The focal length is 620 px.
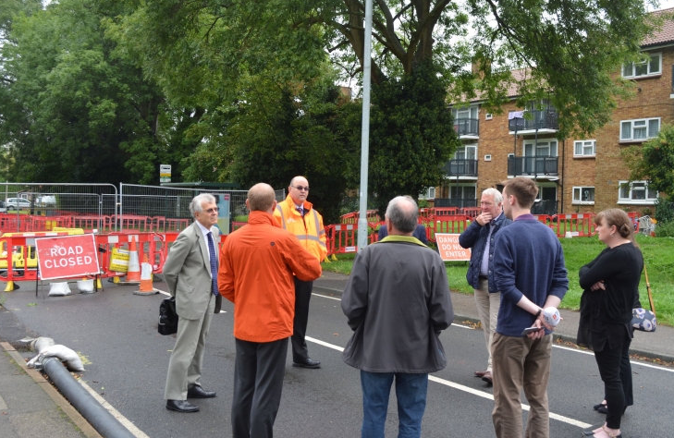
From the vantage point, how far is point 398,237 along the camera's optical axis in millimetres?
3760

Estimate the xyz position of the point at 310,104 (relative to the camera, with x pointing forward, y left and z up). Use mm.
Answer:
(23150, 997, 4249)

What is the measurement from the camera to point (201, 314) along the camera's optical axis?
5.54 m

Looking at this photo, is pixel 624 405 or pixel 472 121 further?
pixel 472 121

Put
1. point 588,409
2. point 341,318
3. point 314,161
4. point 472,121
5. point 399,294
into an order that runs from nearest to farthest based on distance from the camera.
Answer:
point 399,294 → point 588,409 → point 341,318 → point 314,161 → point 472,121

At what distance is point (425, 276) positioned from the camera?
371 cm

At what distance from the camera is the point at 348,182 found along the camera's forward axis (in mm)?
19198

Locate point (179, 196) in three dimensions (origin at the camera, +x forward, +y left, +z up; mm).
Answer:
(21096, 5302, 767)

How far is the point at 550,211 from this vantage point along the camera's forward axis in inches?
1457

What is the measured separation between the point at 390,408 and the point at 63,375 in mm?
3223

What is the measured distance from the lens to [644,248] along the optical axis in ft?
67.6

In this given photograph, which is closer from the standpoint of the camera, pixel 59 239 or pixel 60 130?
pixel 59 239

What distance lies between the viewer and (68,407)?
531cm

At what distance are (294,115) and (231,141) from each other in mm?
3145

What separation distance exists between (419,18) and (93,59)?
20.9m

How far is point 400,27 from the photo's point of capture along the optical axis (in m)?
21.6

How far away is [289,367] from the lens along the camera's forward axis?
707 cm

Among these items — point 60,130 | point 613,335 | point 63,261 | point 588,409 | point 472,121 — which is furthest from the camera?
point 472,121

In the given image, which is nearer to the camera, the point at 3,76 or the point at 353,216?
the point at 353,216

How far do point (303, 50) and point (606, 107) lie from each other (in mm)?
9774

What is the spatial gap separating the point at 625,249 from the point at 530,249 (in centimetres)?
127

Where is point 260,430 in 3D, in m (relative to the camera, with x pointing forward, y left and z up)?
(4.09, 0.50, -1.37)

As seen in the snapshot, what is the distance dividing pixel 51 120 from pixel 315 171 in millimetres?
19099
